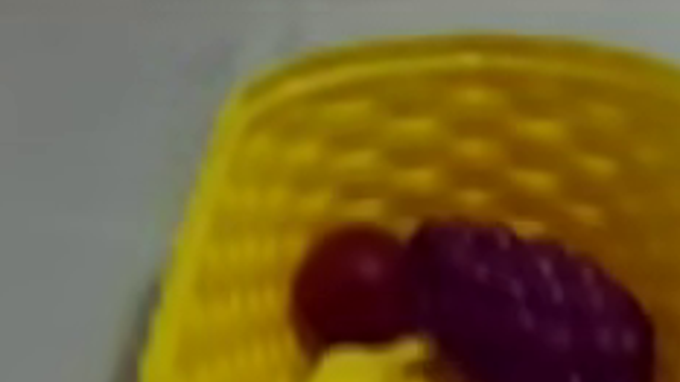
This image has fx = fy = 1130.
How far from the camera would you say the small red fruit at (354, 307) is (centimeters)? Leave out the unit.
42
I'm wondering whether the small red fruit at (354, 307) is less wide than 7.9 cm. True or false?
True.
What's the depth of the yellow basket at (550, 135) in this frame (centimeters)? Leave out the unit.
43
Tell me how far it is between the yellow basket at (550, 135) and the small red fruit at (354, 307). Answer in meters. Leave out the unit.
0.10
